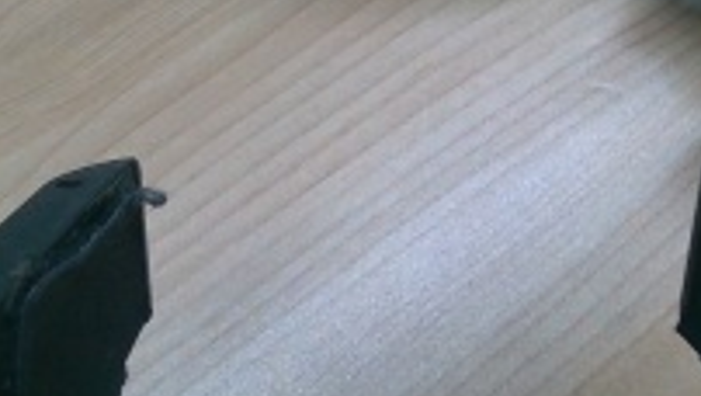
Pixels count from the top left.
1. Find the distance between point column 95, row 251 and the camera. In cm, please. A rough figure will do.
Around 8 cm
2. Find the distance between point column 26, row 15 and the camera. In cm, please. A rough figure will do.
Around 20 cm
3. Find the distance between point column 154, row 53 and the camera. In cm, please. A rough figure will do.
Around 19 cm
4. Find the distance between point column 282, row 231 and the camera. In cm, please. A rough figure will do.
Around 16 cm
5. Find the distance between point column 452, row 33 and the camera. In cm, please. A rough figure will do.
Around 18 cm
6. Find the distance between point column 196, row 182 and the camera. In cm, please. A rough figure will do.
Around 16 cm
